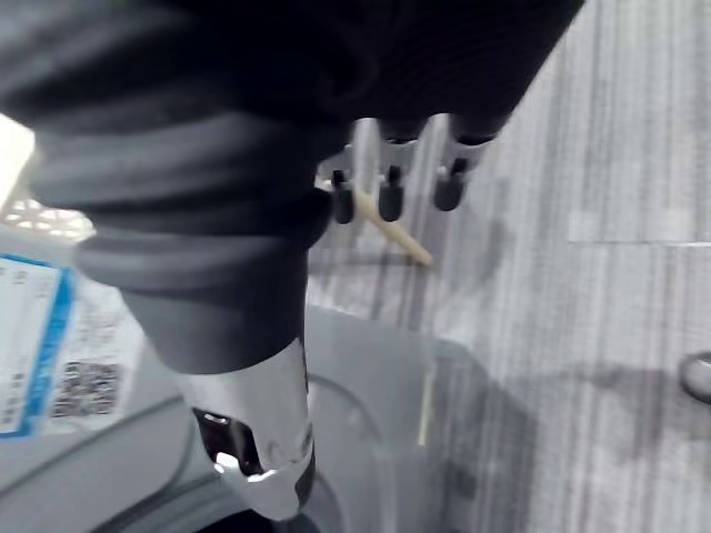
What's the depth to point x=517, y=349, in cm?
51.4cm
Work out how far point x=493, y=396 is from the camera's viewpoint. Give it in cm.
51.6cm
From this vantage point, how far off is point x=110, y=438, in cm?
14.1cm
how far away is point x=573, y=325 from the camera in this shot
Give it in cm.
48.6cm
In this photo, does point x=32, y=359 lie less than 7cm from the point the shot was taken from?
nope
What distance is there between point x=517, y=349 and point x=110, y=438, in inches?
20.5in
